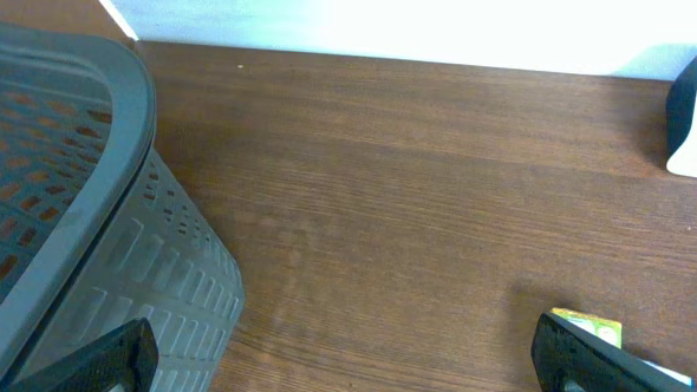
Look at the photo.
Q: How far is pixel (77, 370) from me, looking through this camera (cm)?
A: Roughly 6.8 centimetres from the viewpoint.
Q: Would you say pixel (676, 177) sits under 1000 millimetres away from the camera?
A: Yes.
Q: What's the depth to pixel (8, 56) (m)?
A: Its depth is about 0.205 metres.
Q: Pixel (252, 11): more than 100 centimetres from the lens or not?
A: No.
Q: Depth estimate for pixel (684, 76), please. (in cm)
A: I'd say 44.4 centimetres.
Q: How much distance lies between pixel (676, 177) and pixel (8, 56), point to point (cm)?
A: ~59.2 centimetres
